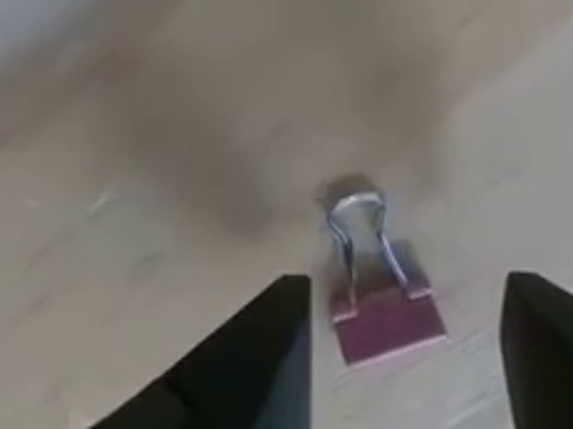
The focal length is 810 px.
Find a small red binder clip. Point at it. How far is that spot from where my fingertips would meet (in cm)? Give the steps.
Where the fingertips would meet: at (419, 305), depth: about 10.9 cm
Small red binder clip: at (385, 308), depth: about 11.9 cm
Forward = object depth - fingertip depth = 11.9 - 10.9 = 1.0 cm
Right of the fingertips: about -0.4 cm
Down from the fingertips: about 0.2 cm
Straight-line distance = sqrt(forward^2 + right^2 + down^2) = sqrt(1.0^2 + (-0.4)^2 + 0.2^2) = 1.1 cm
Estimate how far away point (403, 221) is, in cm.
11.6
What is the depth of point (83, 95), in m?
0.102
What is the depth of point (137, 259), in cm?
11.0
